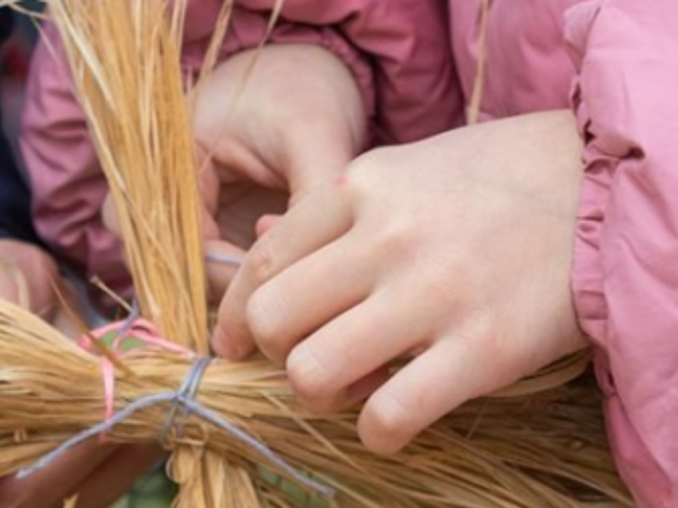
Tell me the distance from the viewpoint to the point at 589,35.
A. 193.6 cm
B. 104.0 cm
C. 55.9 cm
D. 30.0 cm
C.
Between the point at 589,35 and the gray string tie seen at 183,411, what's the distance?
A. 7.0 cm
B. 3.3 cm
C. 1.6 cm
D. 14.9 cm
D.
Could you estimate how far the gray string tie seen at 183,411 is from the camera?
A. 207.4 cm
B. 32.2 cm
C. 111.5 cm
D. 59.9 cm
D.
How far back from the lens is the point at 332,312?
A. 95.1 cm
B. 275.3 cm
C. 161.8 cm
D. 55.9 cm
D.
